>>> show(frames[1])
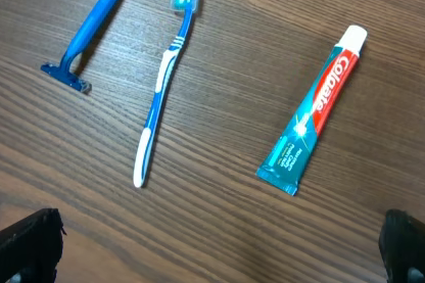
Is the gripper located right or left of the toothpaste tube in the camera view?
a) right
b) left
b) left
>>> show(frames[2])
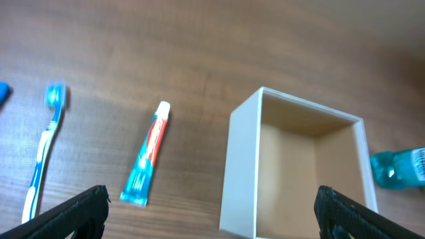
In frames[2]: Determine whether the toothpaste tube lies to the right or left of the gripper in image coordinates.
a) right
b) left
b) left
